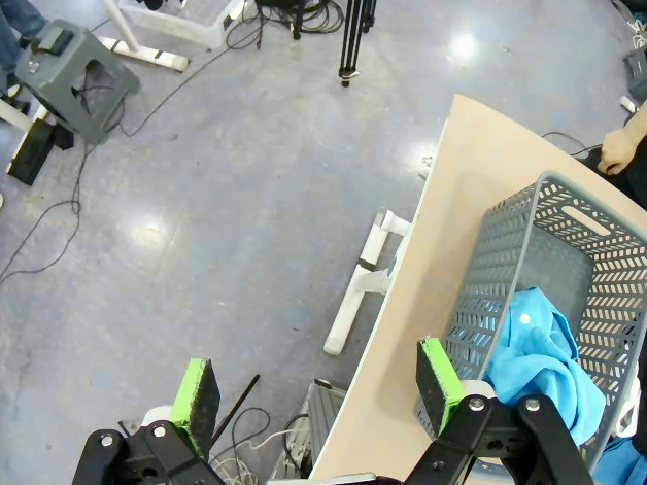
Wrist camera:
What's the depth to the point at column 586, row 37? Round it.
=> 1.5 meters
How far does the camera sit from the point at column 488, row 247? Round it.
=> 0.4 meters
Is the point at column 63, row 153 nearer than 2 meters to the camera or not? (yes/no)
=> yes
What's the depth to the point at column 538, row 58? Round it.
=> 1.5 meters
